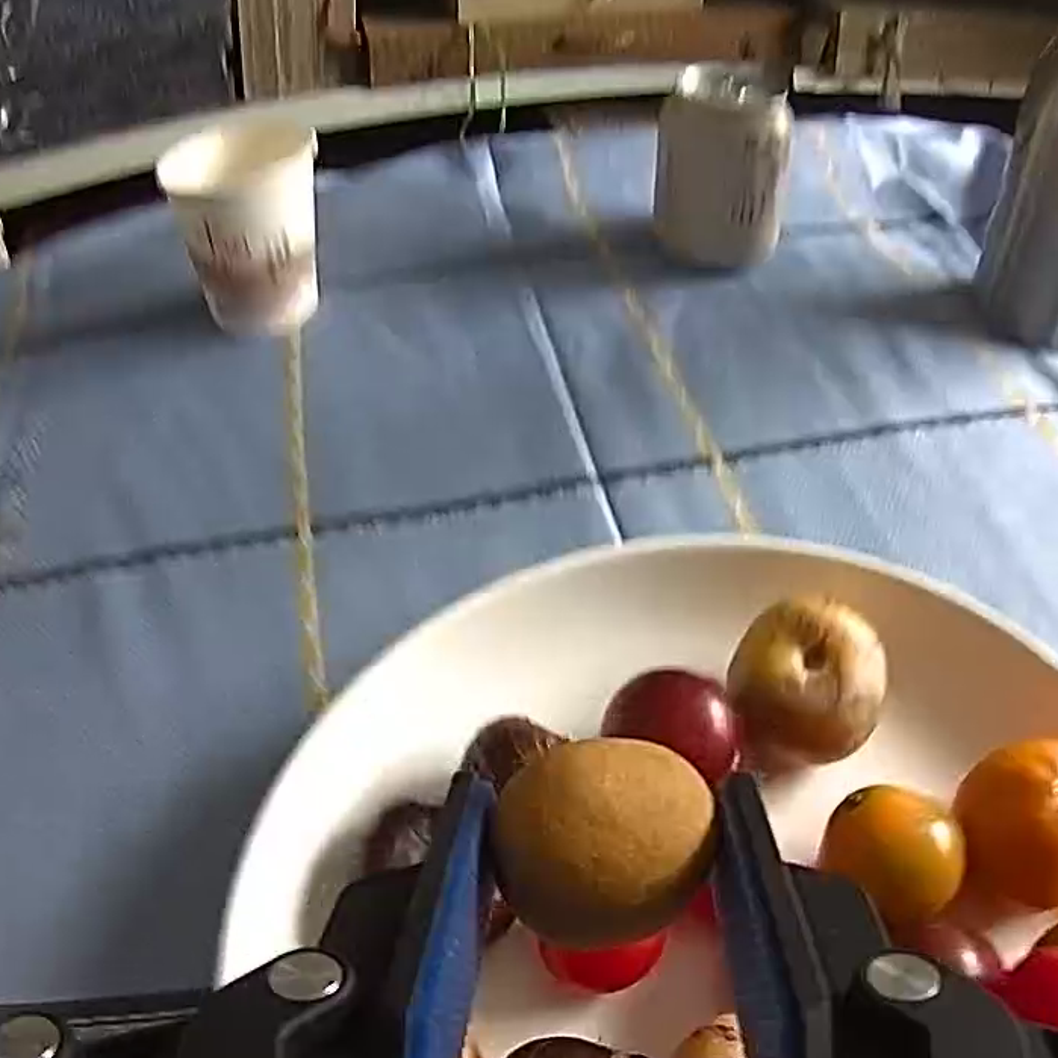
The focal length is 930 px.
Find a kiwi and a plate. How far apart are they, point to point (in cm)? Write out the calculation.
Kiwi: at (604, 840), depth ≈ 10.6 cm
Plate: at (342, 787), depth ≈ 22.6 cm
Gap in the image plane ≈ 7.0 cm
Depth gap = 22.6 - 10.6 = 12.0 cm
Total distance = √(gap in the image plane² + depth gap²) = √(7.0² + 12.0²) = 13.9 cm
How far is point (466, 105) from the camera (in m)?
1.137
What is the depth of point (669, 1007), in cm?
21.4
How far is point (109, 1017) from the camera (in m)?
0.207
